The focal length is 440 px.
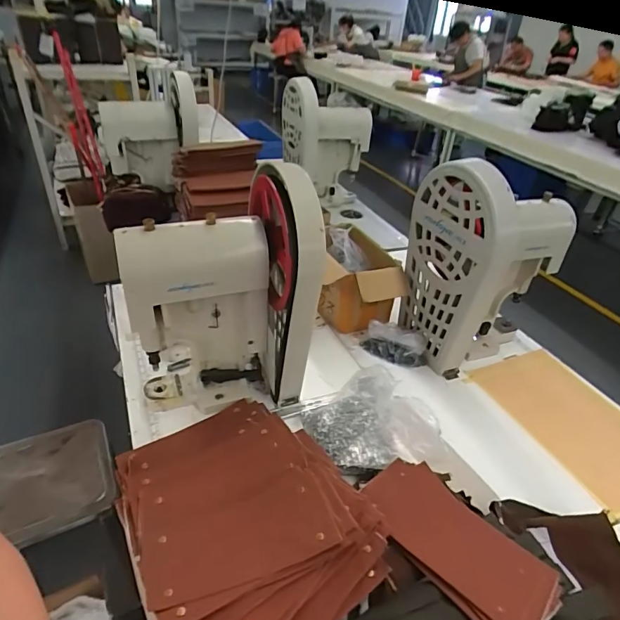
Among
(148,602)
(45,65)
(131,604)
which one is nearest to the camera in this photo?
(148,602)

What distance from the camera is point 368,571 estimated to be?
23.88 inches

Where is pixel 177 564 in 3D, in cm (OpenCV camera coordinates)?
(-17.0, 32.8, 56.8)

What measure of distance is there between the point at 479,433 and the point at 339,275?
0.452m

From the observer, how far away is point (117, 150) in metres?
1.400

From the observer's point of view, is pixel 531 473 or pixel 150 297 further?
pixel 531 473

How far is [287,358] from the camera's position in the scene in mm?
865

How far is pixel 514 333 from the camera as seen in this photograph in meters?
1.138

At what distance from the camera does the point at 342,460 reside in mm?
765

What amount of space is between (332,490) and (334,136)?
1.274m

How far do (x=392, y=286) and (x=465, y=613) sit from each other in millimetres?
653

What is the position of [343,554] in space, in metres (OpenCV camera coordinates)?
(0.046, 0.337, 0.607)

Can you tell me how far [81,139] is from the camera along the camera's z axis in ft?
7.547

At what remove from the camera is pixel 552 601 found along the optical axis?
1.883 ft

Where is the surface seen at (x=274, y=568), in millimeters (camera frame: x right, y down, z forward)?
(-46, 336, 574)

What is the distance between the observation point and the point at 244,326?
0.850m

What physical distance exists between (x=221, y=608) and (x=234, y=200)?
41.32 inches

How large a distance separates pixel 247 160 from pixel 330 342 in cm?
68.3

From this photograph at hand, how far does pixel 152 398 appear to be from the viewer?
862mm

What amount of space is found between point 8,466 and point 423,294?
1028mm

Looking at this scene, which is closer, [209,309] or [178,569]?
[178,569]

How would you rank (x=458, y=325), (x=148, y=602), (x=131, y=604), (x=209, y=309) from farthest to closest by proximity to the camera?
(x=131, y=604), (x=458, y=325), (x=209, y=309), (x=148, y=602)

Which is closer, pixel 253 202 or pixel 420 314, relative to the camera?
pixel 253 202
